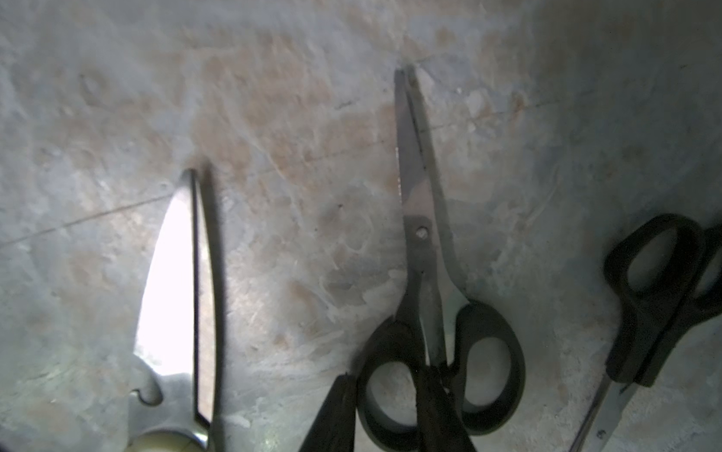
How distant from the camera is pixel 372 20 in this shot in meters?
0.073

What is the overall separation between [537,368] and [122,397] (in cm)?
14.8

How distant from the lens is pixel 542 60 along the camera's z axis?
3.09 inches

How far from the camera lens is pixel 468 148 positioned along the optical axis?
85 mm

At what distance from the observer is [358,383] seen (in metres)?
0.098

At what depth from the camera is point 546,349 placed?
0.111 meters

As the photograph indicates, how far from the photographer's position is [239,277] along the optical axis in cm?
9.1

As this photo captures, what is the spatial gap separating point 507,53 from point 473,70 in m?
0.010

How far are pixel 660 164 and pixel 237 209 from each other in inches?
5.33

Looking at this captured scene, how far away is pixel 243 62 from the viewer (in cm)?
7.4

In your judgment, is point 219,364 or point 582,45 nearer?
point 582,45

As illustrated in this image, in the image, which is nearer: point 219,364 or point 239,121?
point 239,121

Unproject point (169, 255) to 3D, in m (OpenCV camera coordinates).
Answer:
(-0.052, 0.007, 0.083)

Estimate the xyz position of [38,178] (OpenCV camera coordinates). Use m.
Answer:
(-0.080, -0.011, 0.078)

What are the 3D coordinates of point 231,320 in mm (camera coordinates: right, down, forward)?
(-40, 28, 95)

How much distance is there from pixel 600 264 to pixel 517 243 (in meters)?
0.035

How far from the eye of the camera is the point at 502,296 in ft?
0.332

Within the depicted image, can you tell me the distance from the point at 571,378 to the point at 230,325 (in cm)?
13.3

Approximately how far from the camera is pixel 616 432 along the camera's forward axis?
0.428 ft

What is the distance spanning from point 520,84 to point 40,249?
13.7cm
